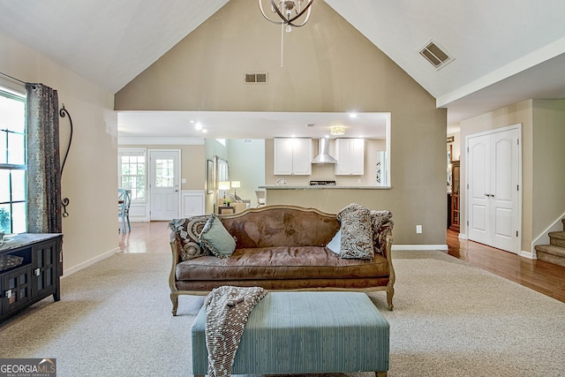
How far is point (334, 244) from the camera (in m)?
2.992
